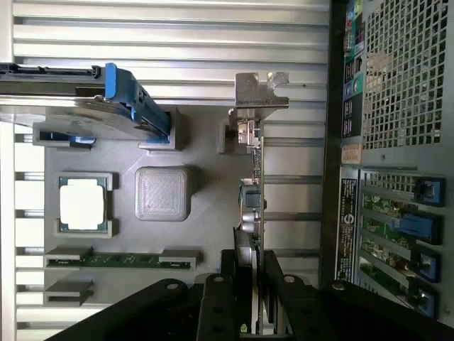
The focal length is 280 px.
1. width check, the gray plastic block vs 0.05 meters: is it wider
nope
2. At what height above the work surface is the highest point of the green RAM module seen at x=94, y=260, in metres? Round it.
roughly 0.03 meters
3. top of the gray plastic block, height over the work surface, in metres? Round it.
roughly 0.03 meters
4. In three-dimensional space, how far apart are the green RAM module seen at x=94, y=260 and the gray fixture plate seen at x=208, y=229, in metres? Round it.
roughly 0.11 meters
